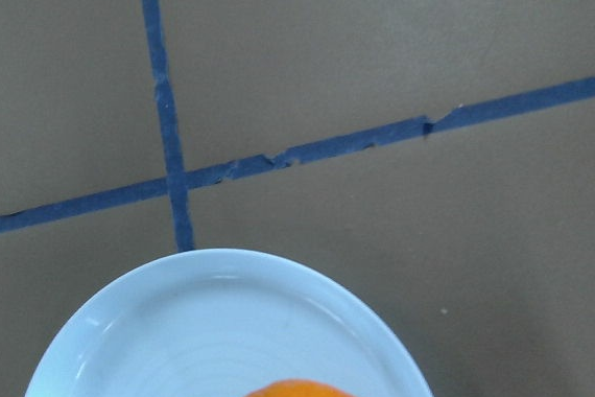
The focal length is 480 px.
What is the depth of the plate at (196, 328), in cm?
21.5
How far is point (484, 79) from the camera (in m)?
0.227
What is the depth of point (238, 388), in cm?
21.9
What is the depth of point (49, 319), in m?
0.250
